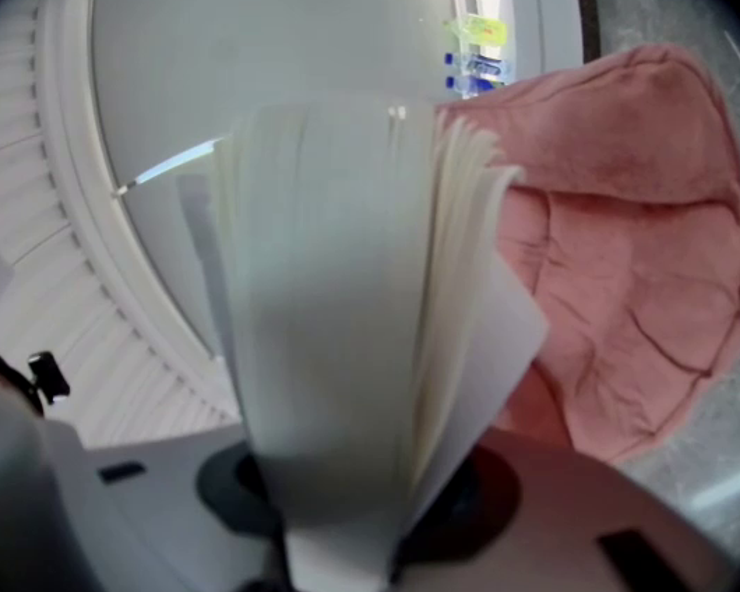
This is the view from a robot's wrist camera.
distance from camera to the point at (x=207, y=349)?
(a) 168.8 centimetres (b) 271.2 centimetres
a

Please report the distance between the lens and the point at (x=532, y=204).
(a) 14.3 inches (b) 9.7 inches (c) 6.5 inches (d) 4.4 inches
a

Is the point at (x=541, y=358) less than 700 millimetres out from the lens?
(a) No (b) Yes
b

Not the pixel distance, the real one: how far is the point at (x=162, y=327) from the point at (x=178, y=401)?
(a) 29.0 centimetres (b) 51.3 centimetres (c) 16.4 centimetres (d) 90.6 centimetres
d

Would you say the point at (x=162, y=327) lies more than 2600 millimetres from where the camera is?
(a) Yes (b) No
b

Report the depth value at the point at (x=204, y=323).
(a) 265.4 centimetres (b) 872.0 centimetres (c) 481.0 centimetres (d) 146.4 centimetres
d

